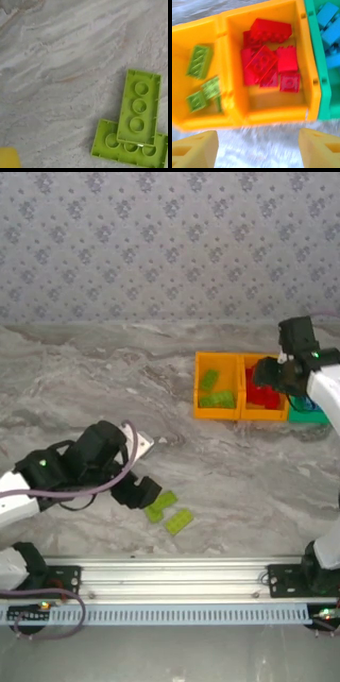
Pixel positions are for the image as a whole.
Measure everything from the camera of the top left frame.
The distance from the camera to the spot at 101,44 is 26.3 cm.
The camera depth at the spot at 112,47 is 26.3 cm.
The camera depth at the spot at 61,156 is 25.3 cm.
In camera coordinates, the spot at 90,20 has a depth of 26.7 cm.
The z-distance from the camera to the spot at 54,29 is 26.7 cm.
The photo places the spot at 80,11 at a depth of 26.8 cm.
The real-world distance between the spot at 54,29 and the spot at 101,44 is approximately 4.6 cm.
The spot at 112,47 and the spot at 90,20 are 3.3 cm apart.
